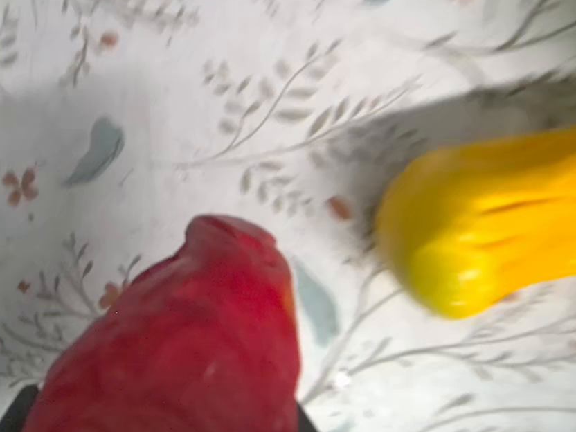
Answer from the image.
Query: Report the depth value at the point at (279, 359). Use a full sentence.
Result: In camera coordinates, the point at (279, 359) has a depth of 0.081 meters.
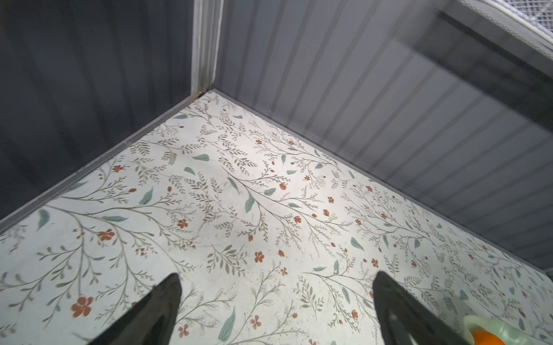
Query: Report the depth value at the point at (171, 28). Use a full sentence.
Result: In camera coordinates, the point at (171, 28) has a depth of 0.391 meters.
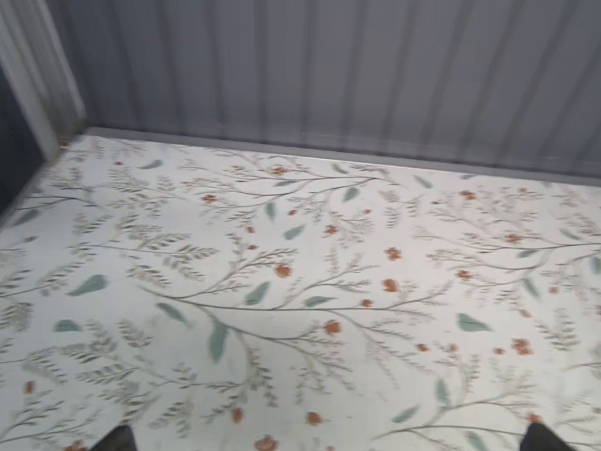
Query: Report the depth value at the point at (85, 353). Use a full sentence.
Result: In camera coordinates, the point at (85, 353) has a depth of 0.322 meters.
